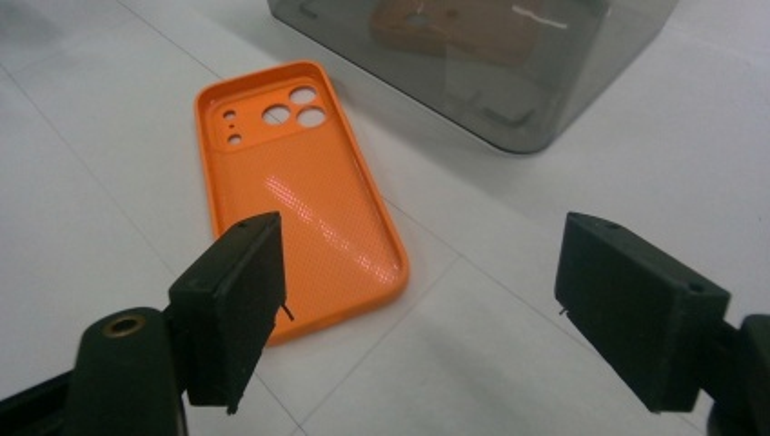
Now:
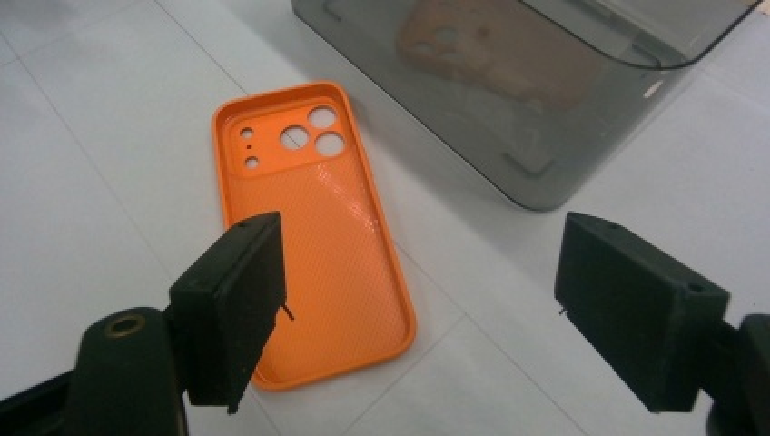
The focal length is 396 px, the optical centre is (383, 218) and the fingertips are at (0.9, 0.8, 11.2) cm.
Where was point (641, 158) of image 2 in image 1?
[621, 102]
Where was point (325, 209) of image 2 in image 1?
[310, 173]
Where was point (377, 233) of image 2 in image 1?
[365, 191]
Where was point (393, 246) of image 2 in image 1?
[382, 201]
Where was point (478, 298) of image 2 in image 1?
[472, 240]
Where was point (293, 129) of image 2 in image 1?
[274, 108]
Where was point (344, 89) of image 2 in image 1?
[323, 67]
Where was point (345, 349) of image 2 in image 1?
[338, 300]
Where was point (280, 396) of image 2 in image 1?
[270, 352]
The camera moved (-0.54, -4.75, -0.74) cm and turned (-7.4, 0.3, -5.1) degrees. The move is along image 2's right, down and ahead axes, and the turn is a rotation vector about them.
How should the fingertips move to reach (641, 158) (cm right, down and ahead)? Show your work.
Same point in image 1: (621, 102)
Lens distortion: small
Without the rotation = (621, 102) rotated by (7.4, -0.3, 5.1) degrees = (641, 67)
Disparity in y = 67 − 158 = -91 px
Pixels from centre = 67 − 218 = -151 px
Depth = (focal length × move down − pixels from centre × move ahead) / disparity = (396 × (-4.75) − (-151) × (-0.74)) / (-91) = (-1881 − 111.74) / (-91) = -1992.74 / (-91) = 21.9 cm
Right of the camera ≈ 14.5 cm
Down from the camera ≈ -3.3 cm
Offset = (right, down, depth) − fingertips = (14.5, -3.3, 21.9) − (0.9, 0.8, 11.2) = (13.6, -4.1, 10.7) cm
Would closing now pinch that exact spot? no
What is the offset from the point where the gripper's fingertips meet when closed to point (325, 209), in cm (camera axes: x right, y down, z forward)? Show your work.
Same point in image 1: (310, 173)
Lens distortion: small
Without the rotation = (310, 173) rotated by (7.4, -0.3, 5.1) degrees = (313, 113)
Disparity in y = 113 − 209 = -96 px
Pixels from centre = 113 − 218 = -105 px
Depth = (focal length × move down − pixels from centre × move ahead) / disparity = (396 × (-4.75) − (-105) × (-0.74)) / (-96) = (-1881 − 77.7) / (-96) = -1958.7 / (-96) = 20.4 cm
Right of the camera = (x − centre x) × depth / focal length = (325 − 383) × 20.4 / 396 = -3.0 cm
Down from the camera = (y − centre y) × depth / focal length = (209 − 218) × 20.4 / 396 = -0.5 cm
Offset = (right, down, depth) − fingertips = (-3.0, -0.5, 20.4) − (0.9, 0.8, 11.2) = (-3.9, -1.3, 9.2) cm
Would closing now pinch that exact spot? no
